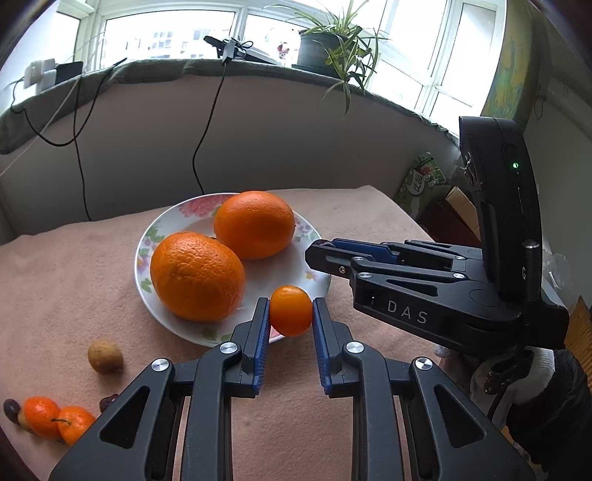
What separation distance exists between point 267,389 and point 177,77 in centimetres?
42.0

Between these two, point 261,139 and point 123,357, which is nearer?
point 123,357

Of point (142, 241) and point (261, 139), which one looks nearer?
point (142, 241)

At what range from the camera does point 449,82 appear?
1183mm

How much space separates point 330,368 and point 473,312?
0.06 metres

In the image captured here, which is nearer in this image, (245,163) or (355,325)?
(355,325)

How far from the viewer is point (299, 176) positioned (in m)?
0.52

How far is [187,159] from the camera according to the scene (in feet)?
1.17

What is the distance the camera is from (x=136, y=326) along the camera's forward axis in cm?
14.9

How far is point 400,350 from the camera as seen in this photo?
0.600 ft

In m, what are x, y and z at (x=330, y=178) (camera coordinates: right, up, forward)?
(0.101, 0.176, 0.569)

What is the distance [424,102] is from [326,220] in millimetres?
1955

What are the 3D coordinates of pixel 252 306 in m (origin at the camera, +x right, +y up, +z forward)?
(-0.033, -0.052, 0.187)

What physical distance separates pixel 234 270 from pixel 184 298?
3.8 cm

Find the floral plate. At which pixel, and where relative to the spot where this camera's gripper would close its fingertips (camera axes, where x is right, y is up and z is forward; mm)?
[269,276], offset (-21, 5, 86)

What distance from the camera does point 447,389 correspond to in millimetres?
50

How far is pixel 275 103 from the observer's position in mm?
367

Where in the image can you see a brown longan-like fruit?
(106, 356)

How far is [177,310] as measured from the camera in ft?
0.42
